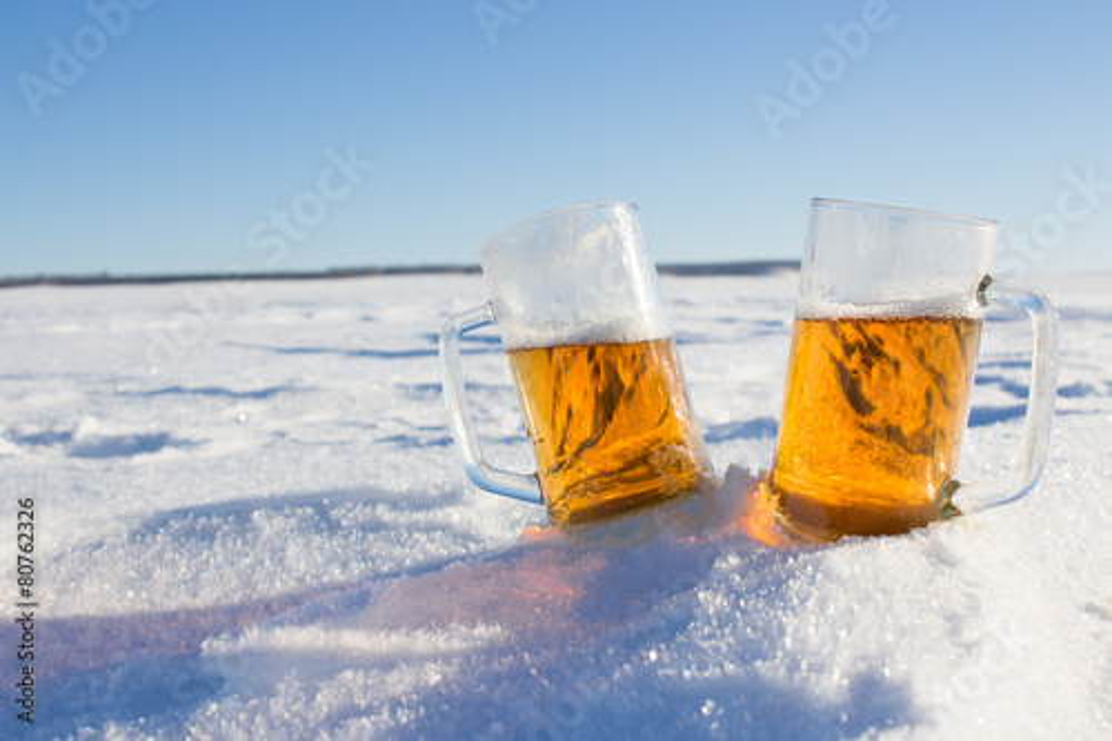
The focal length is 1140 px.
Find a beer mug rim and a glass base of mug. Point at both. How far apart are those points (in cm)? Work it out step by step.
Beer mug rim: at (904, 210), depth ~ 48.9 cm
Glass base of mug: at (868, 521), depth ~ 50.9 cm
Difference in the image plane ~ 13.7 cm
Depth difference = 50.9 - 48.9 = 2.0 cm
Total distance = sqrt(difference in the image plane**2 + depth difference**2) = sqrt(13.7**2 + 2.0**2) = 13.8 cm
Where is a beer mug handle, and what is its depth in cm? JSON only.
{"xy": [1035, 403], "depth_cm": 51.8}
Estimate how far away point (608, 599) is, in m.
0.49
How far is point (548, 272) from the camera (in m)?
0.53
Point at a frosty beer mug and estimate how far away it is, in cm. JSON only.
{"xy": [895, 374], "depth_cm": 49.8}
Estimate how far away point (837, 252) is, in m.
0.51
